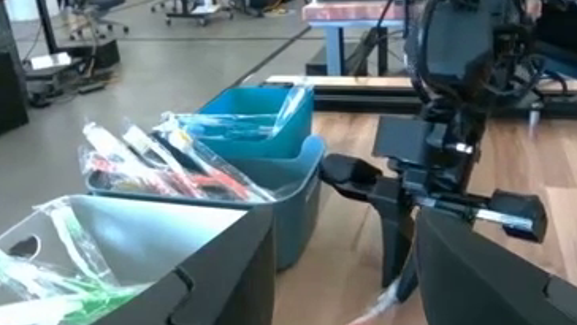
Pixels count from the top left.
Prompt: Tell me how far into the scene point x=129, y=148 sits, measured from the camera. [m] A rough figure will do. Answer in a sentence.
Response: The distance between the lens and point x=129, y=148 is 0.5 metres.

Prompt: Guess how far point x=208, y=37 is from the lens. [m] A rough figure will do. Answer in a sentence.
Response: Point x=208, y=37 is at a depth of 5.0 metres.

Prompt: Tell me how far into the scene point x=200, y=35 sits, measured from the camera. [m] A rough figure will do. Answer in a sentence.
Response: Judging by eye, point x=200, y=35 is 5.1 metres from the camera.

